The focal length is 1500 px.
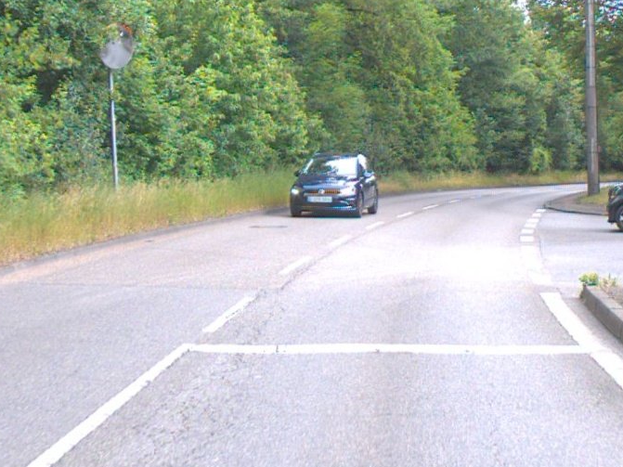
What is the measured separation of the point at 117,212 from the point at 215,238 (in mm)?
3420

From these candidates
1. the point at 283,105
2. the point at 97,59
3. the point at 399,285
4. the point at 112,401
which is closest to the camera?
the point at 112,401

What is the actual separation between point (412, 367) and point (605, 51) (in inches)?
1669

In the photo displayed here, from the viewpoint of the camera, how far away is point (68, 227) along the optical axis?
73.3 feet

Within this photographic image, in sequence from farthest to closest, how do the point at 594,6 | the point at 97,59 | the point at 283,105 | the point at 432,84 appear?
the point at 432,84
the point at 594,6
the point at 283,105
the point at 97,59

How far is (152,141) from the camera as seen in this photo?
3084 cm

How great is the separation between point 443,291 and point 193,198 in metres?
14.3

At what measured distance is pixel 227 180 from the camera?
37342mm

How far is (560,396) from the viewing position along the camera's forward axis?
33.1 feet

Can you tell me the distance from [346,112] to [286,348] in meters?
45.5

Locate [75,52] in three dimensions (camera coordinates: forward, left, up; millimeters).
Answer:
(28518, 4469, 3273)

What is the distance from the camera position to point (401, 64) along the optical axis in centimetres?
6731

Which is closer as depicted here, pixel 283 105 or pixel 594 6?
pixel 283 105

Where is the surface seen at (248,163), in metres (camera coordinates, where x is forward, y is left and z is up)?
(37.66, 1.58, 1.66)

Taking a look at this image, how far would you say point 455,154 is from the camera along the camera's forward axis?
7913 centimetres

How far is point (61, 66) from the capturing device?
1034 inches

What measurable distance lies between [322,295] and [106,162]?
43.0 feet

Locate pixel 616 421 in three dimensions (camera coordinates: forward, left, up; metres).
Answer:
(8.98, -1.83, -1.08)

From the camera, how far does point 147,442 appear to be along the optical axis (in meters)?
8.50

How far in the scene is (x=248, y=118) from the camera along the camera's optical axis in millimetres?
38850

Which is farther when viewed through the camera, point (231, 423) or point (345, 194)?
point (345, 194)

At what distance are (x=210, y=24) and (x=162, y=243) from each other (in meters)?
11.8

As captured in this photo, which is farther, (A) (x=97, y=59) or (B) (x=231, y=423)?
(A) (x=97, y=59)
